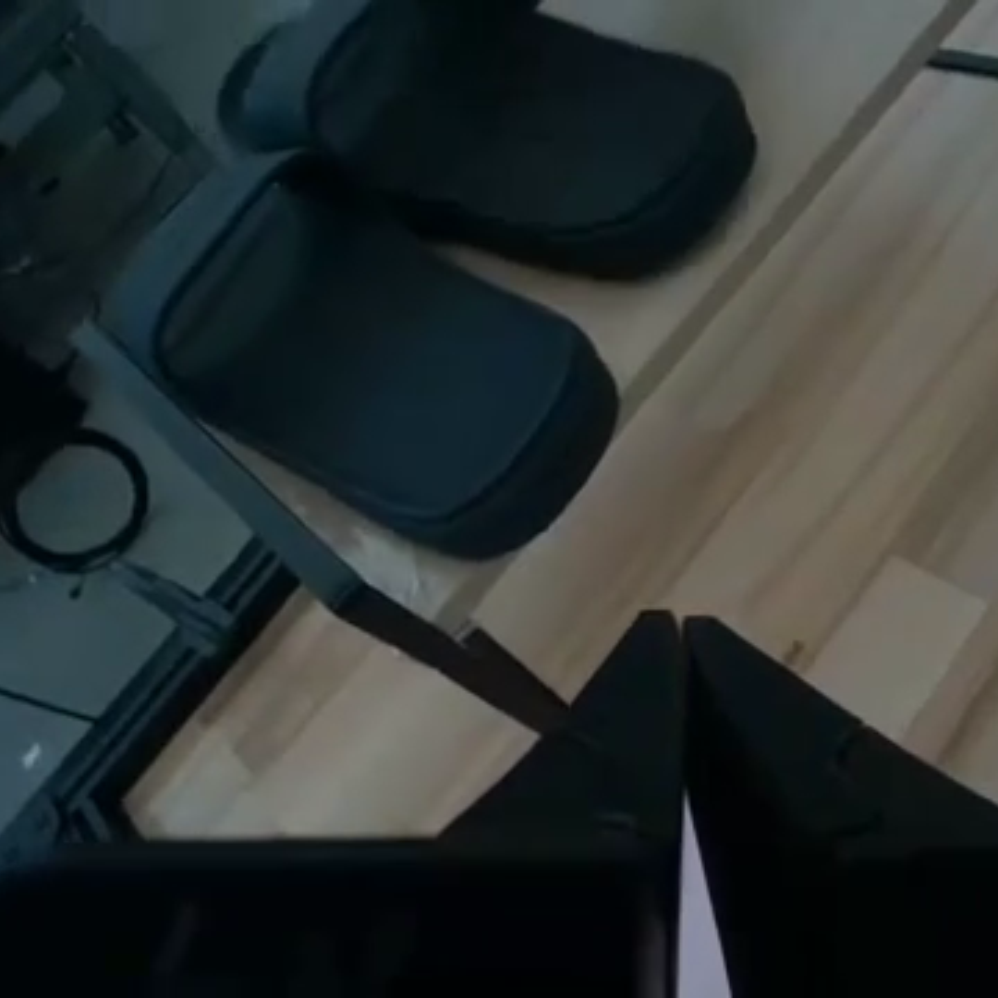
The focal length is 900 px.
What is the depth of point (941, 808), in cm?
6.2
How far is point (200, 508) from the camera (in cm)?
176.9
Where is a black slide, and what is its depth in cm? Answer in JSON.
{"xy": [386, 372], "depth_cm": 26.1}
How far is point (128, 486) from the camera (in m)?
1.856
